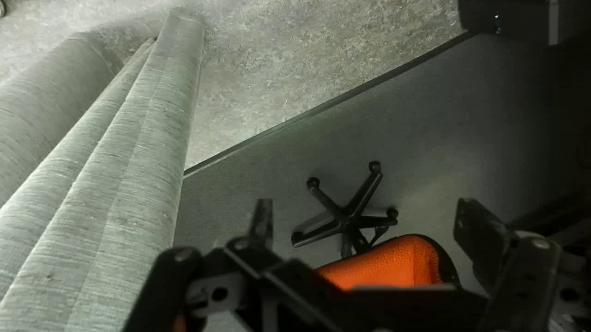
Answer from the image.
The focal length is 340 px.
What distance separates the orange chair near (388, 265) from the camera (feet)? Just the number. 4.0
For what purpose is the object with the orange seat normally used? It is normally used for sitting on.
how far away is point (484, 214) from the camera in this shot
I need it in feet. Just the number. 0.4
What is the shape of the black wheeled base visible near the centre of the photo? Star-shaped, with radiating arms
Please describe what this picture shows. The picture shows an orange office chair with a black wheeled base on a dark grey surface, beside a mottled grey floor and long grey fabric-like forms, with parts of a black gripper in the foreground.
